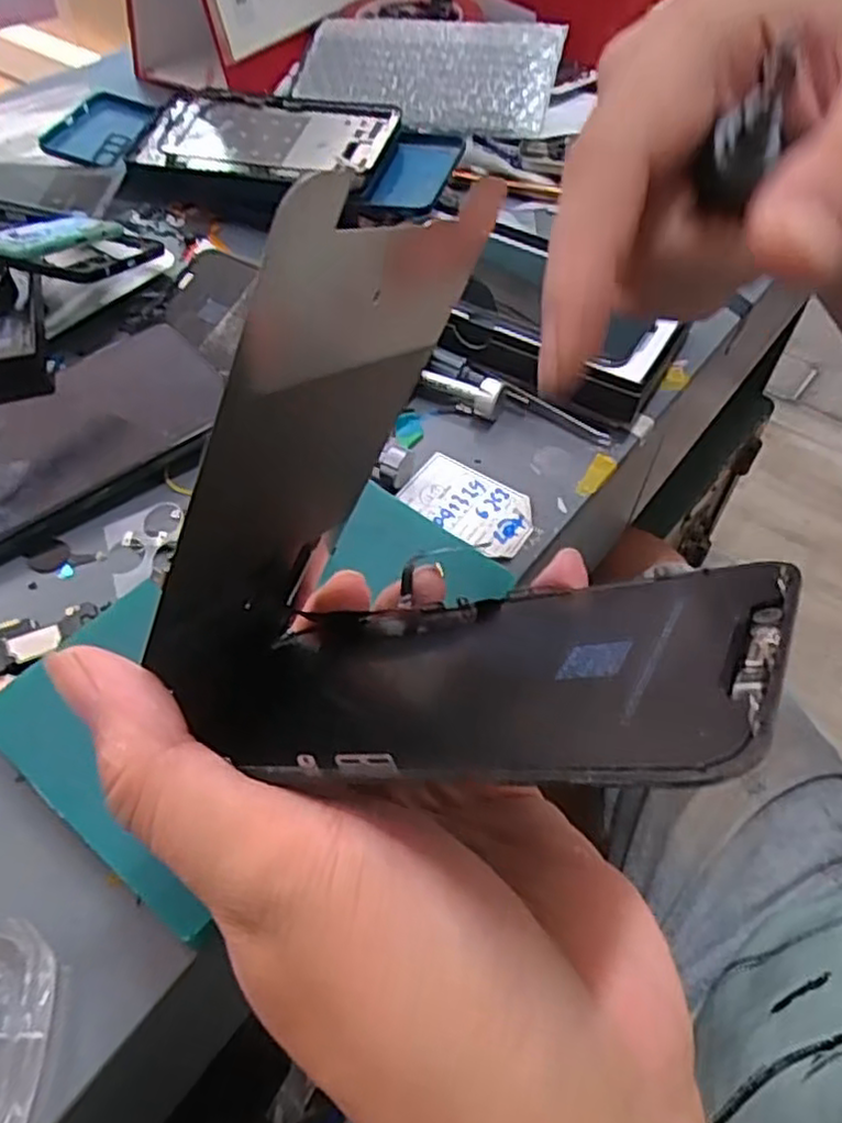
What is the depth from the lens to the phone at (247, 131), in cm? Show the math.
Edge pixels: (149, 129), (386, 150)
Physical span across the line of sight ≈ 14.9 cm
Apparent span = √((386 − 149)² + (150 − 129)²) = 238 px
Focal length ≈ 750 px
Distance from the camera = focal length × physical span ÷ apparent span = 750 × 14.9 ÷ 238 = 47.0 cm
